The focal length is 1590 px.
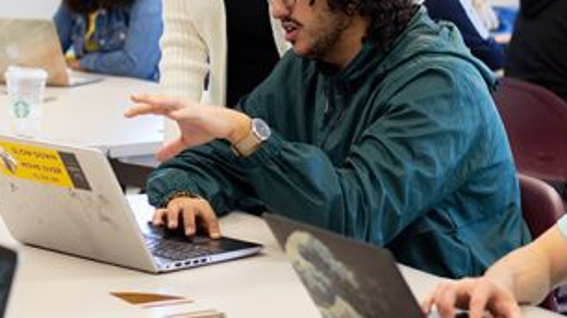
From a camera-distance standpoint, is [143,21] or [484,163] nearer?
[484,163]

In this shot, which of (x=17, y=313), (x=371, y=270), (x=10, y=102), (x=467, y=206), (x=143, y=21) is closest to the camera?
(x=371, y=270)

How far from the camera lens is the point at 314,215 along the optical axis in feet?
7.94

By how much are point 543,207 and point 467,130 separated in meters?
0.23

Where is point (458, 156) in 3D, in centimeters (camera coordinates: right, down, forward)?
(28, 0, 252)

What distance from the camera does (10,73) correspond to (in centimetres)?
390

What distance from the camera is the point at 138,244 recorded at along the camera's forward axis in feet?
7.74

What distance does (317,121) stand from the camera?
2.75 m

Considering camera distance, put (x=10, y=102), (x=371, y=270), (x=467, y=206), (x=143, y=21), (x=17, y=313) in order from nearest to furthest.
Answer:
(x=371, y=270) < (x=17, y=313) < (x=467, y=206) < (x=10, y=102) < (x=143, y=21)

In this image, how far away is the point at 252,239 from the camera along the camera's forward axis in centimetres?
262

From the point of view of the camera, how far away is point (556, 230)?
2298mm

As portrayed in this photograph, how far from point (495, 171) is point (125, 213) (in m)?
0.64

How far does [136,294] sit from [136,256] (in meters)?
0.13

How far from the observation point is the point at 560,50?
4.45 meters

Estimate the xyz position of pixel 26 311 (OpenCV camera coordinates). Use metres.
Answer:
(-0.35, 0.21, 2.19)

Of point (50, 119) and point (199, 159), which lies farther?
point (50, 119)

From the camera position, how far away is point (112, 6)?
5.30m

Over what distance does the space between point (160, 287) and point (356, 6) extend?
60 centimetres

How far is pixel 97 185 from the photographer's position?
91.3 inches

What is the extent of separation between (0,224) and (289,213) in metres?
0.57

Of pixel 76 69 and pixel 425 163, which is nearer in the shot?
pixel 425 163

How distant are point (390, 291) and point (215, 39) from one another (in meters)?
1.67

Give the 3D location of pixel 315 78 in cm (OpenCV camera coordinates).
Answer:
(6, -14, 277)
